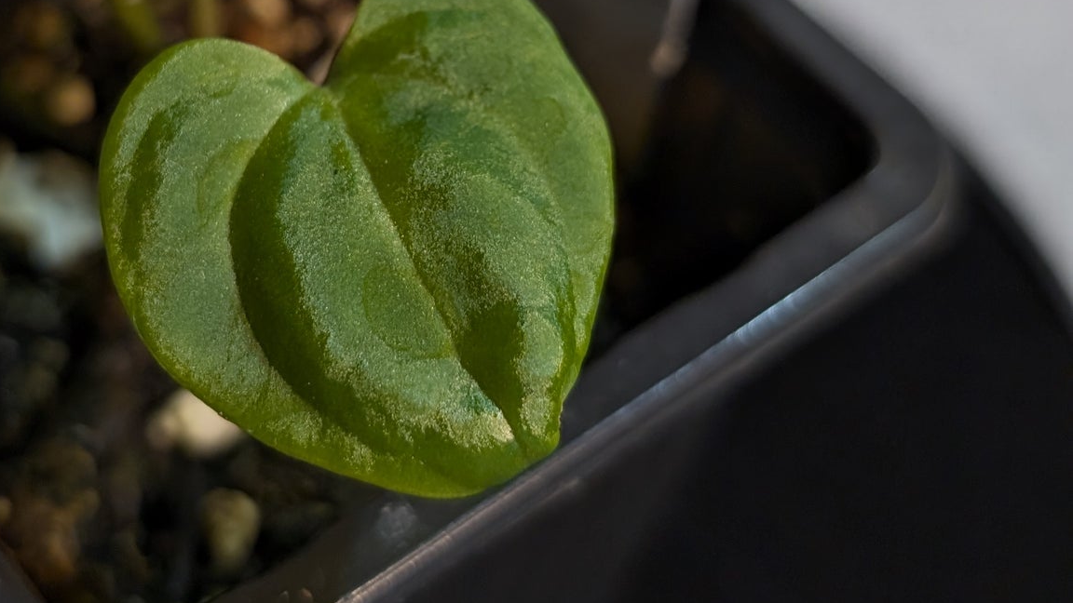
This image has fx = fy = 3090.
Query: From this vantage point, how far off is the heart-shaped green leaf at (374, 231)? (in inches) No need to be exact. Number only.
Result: 7
